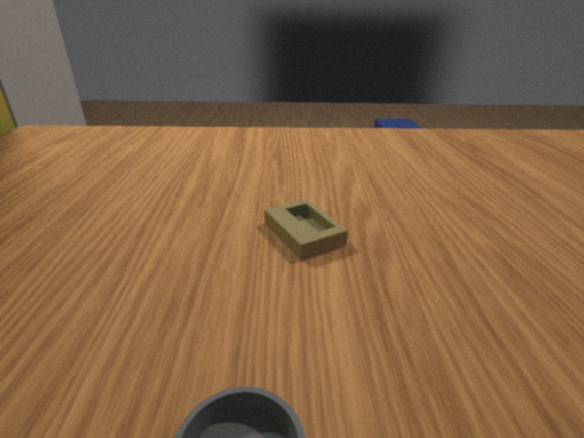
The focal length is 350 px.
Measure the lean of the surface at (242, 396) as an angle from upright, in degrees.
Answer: 6 deg
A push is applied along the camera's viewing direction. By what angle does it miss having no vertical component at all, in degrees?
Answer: 30 deg
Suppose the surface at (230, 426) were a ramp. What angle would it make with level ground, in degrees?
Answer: 0 deg
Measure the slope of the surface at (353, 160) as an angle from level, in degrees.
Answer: 0 deg
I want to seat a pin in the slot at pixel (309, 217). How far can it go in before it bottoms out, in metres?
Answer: 0.011 m
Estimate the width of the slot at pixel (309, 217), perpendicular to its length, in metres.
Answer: 0.024 m
